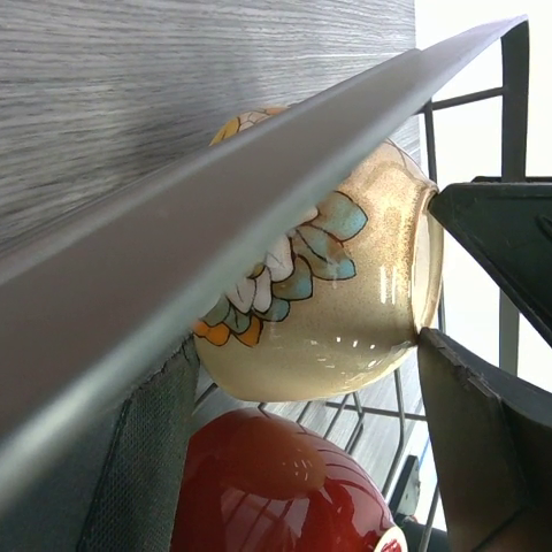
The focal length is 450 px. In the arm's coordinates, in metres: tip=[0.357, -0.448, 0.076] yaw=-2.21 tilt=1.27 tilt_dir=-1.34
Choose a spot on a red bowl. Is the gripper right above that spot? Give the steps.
Red bowl: pixel (269, 485)
Where the gripper would land: (317, 333)
Error right in the image: about -0.017 m
Error up in the image: about -0.046 m
Image right, in the arm's axes = (cos(yaw), sin(yaw)) = (cos(-2.21), sin(-2.21)) = (-0.597, -0.803)
Image up, in the arm's axes = (-sin(yaw), cos(yaw)) = (0.803, -0.597)
Move = error right * image right + error up * image up = -0.017 * (-0.597, -0.803) + (-0.046) * (0.803, -0.597) = (-0.027, 0.041) m
Goal = tip + move = (0.357, -0.448) + (-0.027, 0.041) = (0.330, -0.407) m
Distance to move = sqrt((-0.027)^2 + 0.041^2) = 0.049 m
Lined up (within 0.02 m)? 0.049 >= 0.02, so no
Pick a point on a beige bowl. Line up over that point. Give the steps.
Beige bowl: pixel (328, 315)
Where the gripper would land: (317, 333)
Error right in the image: about -0.019 m, ignoring height (the point only appears right of the landing spot because of the viewpoint)
Error up in the image: about 0.009 m
Image right, in the arm's axes = (cos(yaw), sin(yaw)) = (cos(-2.21), sin(-2.21)) = (-0.597, -0.803)
Image up, in the arm's axes = (-sin(yaw), cos(yaw)) = (0.803, -0.597)
Move = error right * image right + error up * image up = -0.019 * (-0.597, -0.803) + 0.009 * (0.803, -0.597) = (0.019, 0.010) m
Goal = tip + move = (0.357, -0.448) + (0.019, 0.010) = (0.376, -0.438) m
Distance to move = sqrt(0.019^2 + 0.010^2) = 0.021 m
Lined up before moving (within 0.02 m)? 0.021 >= 0.02, so no
